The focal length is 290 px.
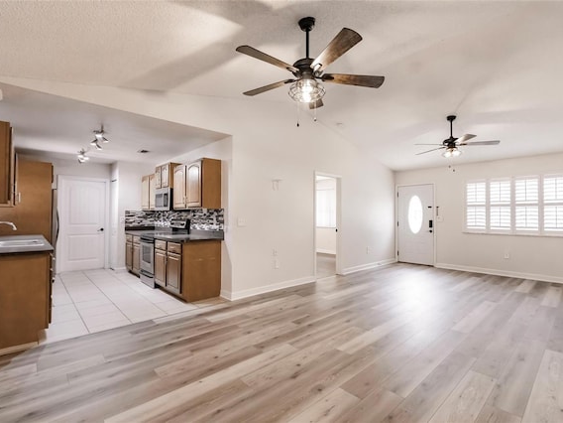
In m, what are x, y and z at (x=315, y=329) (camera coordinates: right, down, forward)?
(0.38, 1.30, 3.20)

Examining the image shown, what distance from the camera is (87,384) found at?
2.22 meters

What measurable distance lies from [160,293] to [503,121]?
601 centimetres

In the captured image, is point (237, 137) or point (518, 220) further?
point (518, 220)

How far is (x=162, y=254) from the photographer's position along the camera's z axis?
4.70 m

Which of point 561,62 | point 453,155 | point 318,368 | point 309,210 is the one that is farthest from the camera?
point 309,210

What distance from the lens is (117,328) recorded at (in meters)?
3.29

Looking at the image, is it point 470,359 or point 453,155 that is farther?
point 453,155

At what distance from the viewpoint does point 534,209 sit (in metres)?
5.56

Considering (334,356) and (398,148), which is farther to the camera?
(398,148)

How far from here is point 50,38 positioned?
2.34m

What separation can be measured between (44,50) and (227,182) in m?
2.43

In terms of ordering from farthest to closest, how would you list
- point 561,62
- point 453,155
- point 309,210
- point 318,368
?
point 309,210 > point 453,155 > point 561,62 > point 318,368

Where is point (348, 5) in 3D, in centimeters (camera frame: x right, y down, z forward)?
(54, -165, 231)

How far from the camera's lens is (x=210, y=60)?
298 centimetres

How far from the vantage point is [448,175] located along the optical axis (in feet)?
22.0

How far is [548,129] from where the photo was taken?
4.46 metres

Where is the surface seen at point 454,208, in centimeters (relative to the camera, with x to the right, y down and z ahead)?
(404, -8, 660)

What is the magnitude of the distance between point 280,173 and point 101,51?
291 cm

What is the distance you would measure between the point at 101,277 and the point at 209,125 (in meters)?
3.95

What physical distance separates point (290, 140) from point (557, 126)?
4195 mm

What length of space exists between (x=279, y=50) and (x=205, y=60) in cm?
75

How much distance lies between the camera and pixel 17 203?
484 centimetres
